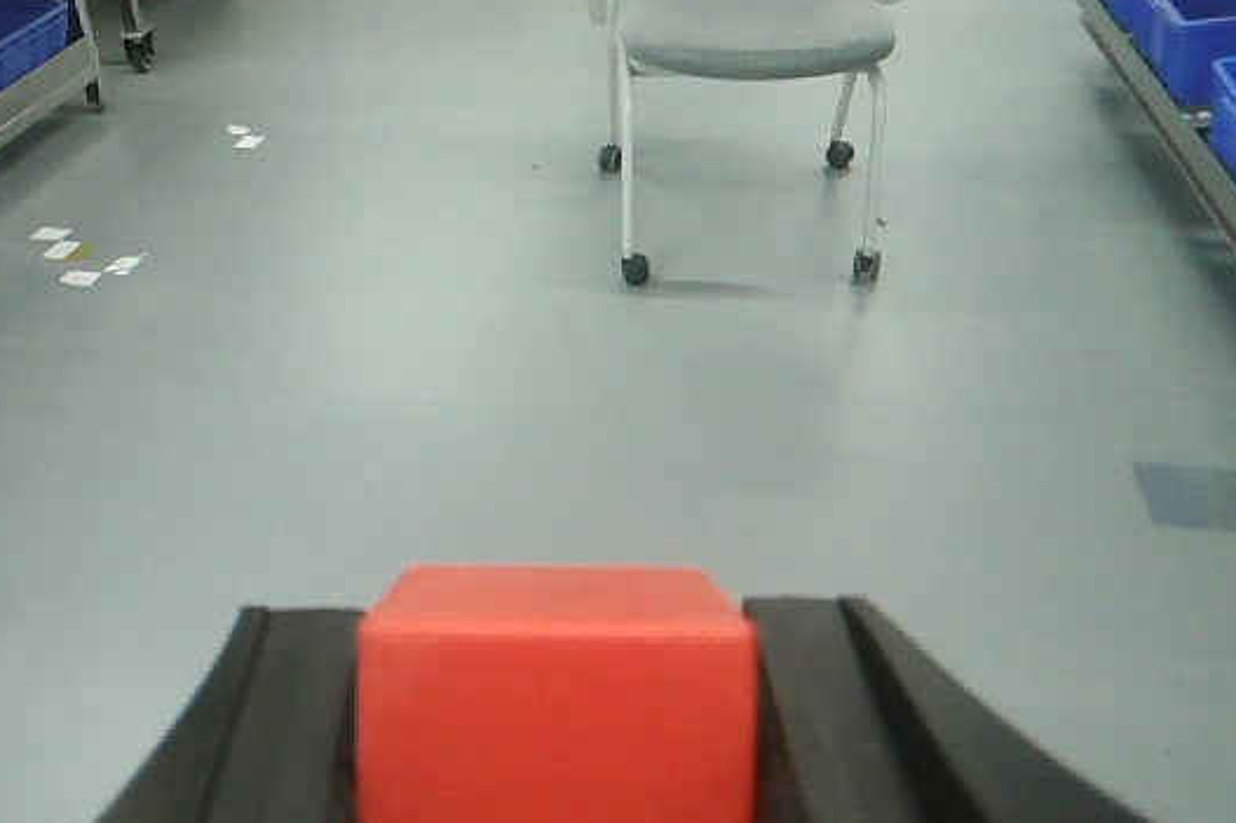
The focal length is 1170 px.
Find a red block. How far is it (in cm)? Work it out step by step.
Pixel: (559, 716)
Opposite edges: (357, 767), (754, 767)
Apparent size = 754 - 357 = 397 px
True size ≈ 3.2 cm
Distance = focal length * true size / apparent size = 1170 * 3.2 / 397 = 9.4 cm
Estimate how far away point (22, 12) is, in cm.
258.0
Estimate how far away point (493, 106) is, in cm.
272.3
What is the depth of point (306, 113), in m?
2.735
